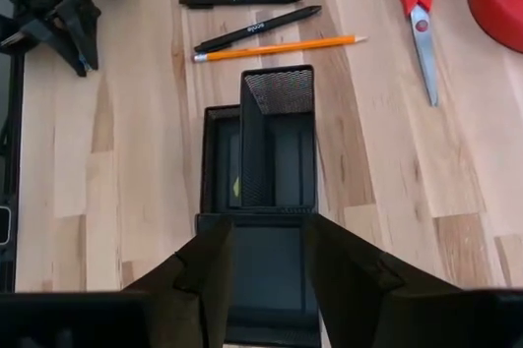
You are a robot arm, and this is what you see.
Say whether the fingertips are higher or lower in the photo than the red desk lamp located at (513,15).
Lower
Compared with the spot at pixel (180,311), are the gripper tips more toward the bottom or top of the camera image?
Top
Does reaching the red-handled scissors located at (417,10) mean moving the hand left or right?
Right
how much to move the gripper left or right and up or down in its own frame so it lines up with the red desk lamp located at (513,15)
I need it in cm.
Right by 22.5 centimeters / up by 8.7 centimeters
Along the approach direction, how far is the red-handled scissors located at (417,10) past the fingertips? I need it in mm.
254 millimeters
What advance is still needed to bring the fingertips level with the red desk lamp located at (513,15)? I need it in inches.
8.4 inches
